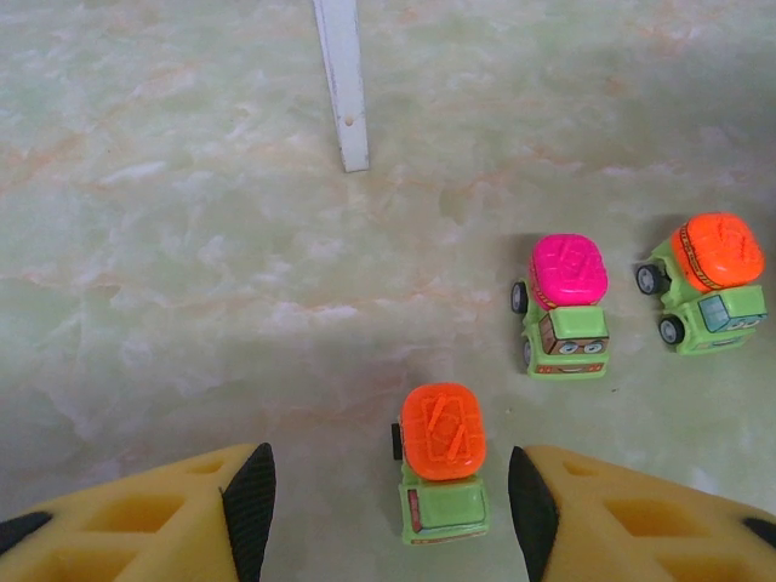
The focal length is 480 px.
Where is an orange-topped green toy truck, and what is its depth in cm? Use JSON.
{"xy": [701, 272], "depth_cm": 17.5}
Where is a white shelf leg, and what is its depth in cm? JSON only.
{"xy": [346, 93], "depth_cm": 18.4}
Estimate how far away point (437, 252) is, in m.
0.212
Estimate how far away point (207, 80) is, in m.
0.253
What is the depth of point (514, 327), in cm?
19.8
